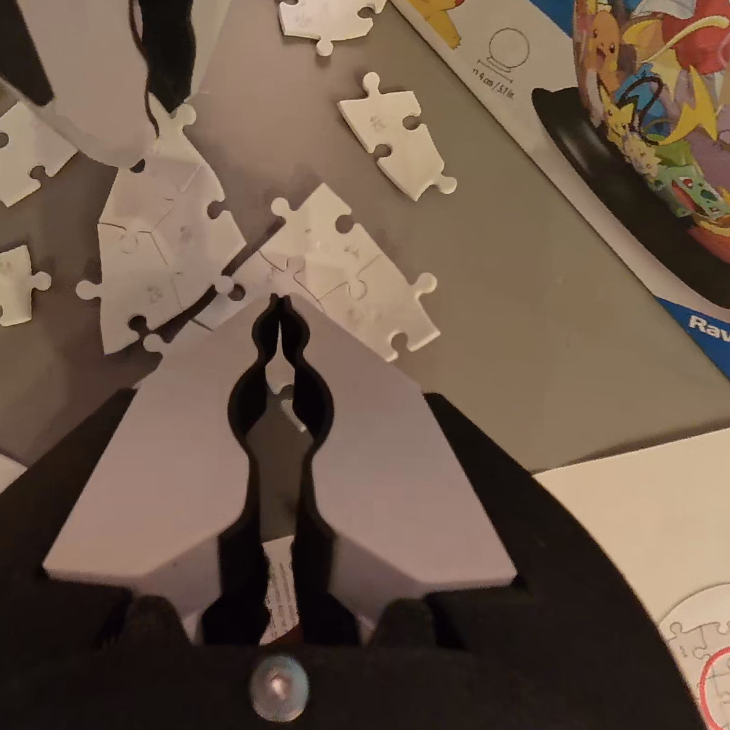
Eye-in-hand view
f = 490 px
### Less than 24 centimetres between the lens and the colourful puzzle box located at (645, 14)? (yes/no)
Yes

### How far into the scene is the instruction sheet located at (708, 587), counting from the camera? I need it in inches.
Around 6.8 inches.

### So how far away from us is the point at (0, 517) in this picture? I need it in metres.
Estimated at 0.063 metres.

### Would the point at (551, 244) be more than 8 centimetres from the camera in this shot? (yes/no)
Yes

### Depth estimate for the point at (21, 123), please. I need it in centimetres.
13.8 centimetres from the camera.

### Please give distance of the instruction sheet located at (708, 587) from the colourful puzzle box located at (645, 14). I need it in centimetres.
The distance is about 16.0 centimetres.

